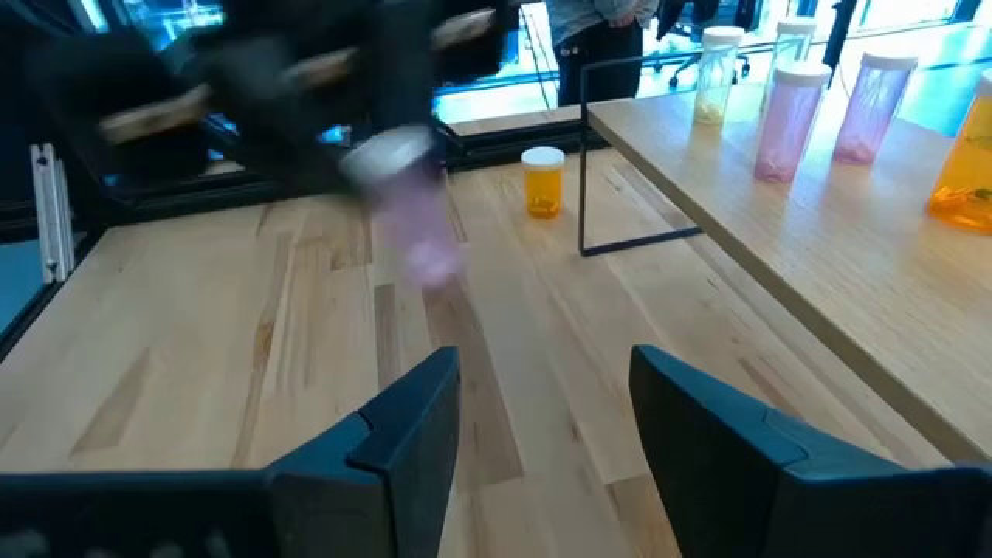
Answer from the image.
Q1. In OpenGL-style texture coordinates with v = 0 at the bottom of the image, which has the greater v, the wider orange bottle near (958, 206) or the wide white cap near (803, 75)?
A1. the wide white cap

Q2. Which border of the frame, right or left, lies furthest from the wide white cap near (803, 75)?
A2. left

Q3. To bring the wider orange bottle near (958, 206) horizontally closer to the wide white cap near (803, 75), is moving it rightward in the image the wrong way?
A3. yes

Q4. If the robot collected items in top-down order as shown in the photo, which of the wider orange bottle near (958, 206) or the wide white cap near (803, 75) would be collected earlier?
A4. the wide white cap

